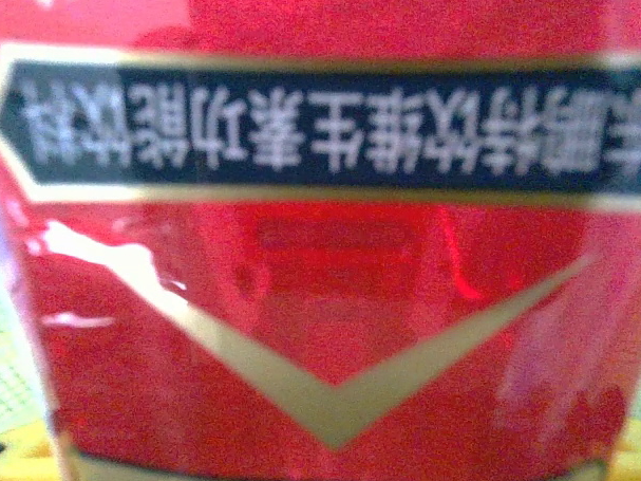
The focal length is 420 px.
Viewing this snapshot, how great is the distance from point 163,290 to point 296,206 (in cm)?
1.9

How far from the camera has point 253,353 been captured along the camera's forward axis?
0.049m

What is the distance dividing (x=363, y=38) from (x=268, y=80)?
0.011 meters

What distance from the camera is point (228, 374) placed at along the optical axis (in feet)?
0.164

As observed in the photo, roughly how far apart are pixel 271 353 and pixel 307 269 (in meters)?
0.011

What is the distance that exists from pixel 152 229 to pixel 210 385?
0.020m

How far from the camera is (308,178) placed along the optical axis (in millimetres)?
46

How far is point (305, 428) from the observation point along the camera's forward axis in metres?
0.050

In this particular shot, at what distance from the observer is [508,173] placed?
47mm

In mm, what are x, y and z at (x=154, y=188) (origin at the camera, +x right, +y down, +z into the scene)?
(-19, -6, 47)

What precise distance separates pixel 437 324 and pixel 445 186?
0.053ft

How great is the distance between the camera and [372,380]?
0.050 metres

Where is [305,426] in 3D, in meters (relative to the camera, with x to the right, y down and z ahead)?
(-0.002, 0.023, 0.050)

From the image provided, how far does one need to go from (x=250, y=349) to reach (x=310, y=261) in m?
0.013

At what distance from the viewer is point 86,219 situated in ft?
0.159

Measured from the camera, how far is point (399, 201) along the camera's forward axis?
4.6cm

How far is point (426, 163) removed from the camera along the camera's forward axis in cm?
4.6

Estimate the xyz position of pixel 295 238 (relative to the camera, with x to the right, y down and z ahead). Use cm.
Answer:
(-0.3, 0.0, 4.6)
